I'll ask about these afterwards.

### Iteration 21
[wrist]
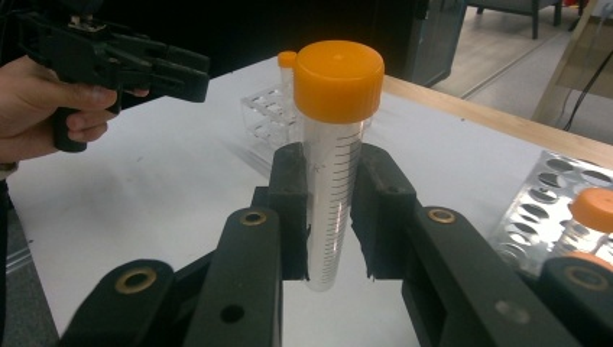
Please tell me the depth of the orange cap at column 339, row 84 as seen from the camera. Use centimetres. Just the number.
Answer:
6.3
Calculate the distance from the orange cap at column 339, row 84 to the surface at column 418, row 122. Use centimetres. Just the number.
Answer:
41.3
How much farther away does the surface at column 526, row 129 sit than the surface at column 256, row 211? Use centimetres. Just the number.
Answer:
38.5
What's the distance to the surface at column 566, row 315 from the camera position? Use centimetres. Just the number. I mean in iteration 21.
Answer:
5.4

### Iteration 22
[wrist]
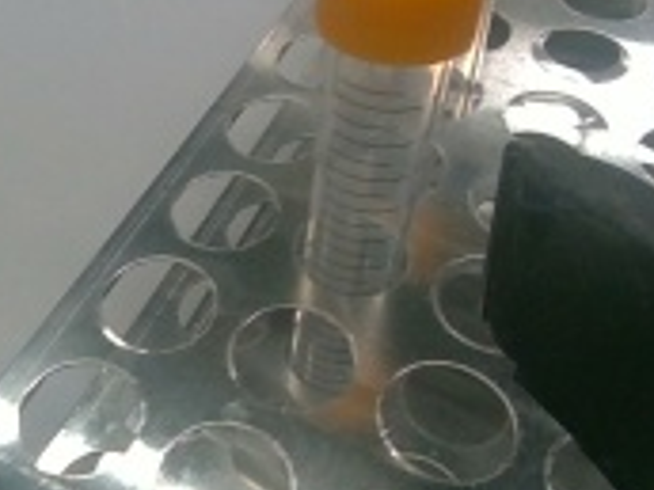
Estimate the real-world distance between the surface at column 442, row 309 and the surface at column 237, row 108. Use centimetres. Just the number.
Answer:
5.9
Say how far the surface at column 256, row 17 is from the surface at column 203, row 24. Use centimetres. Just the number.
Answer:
2.0
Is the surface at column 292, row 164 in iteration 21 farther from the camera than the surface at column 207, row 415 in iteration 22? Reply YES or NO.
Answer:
NO
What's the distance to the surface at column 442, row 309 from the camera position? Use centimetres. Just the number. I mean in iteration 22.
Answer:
13.8
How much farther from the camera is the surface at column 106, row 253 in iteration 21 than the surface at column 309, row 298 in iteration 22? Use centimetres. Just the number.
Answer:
15.3
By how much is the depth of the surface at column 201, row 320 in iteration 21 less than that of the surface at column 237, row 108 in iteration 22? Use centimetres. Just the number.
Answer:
12.0
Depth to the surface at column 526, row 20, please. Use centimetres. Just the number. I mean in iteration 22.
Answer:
19.1
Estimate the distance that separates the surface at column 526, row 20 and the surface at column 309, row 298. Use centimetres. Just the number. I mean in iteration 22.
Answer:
9.1
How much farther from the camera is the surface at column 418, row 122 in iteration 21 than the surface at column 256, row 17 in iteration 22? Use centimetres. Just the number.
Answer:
13.6
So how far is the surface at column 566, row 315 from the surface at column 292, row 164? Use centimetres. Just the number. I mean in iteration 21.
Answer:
6.6
